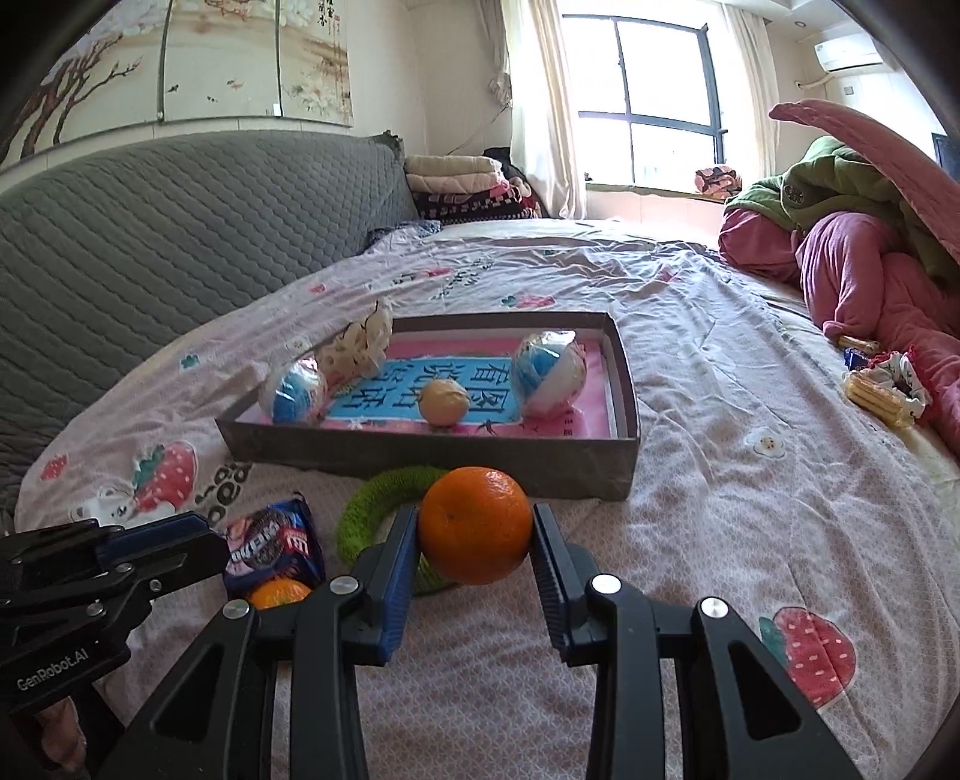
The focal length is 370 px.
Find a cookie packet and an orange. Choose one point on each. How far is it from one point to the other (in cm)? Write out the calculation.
Cookie packet: at (271, 543), depth: about 15.9 cm
Orange: at (474, 526), depth: about 10.4 cm
Gap across the image: about 10.9 cm
Depth gap = 15.9 - 10.4 = 5.5 cm
Distance = sqrt(gap across the image^2 + depth gap^2) = sqrt(10.9^2 + 5.5^2) = 12.2 cm
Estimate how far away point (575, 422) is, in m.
0.236
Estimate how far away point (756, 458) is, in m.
0.193
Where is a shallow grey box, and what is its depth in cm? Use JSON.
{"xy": [555, 467], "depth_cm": 18.1}
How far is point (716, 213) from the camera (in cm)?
209.9
